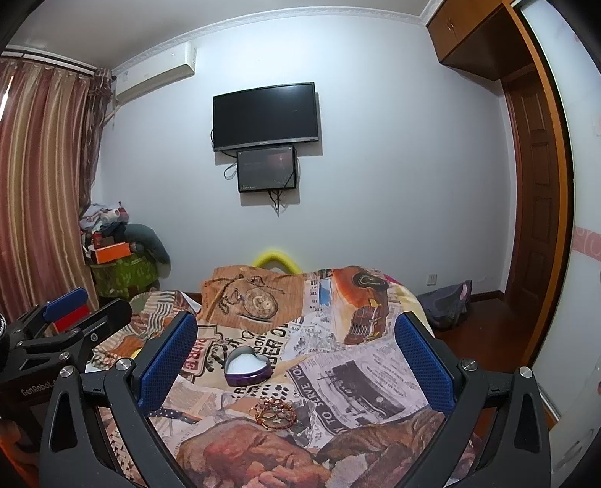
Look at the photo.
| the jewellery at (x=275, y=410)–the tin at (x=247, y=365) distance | 16.1 centimetres |
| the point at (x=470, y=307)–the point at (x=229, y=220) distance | 209.9 centimetres |
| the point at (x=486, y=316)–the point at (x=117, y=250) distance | 285.5 centimetres |
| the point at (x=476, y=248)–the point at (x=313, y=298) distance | 156.2 centimetres |
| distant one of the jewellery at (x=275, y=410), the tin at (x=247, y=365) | The tin |
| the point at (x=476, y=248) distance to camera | 155.6 centimetres |
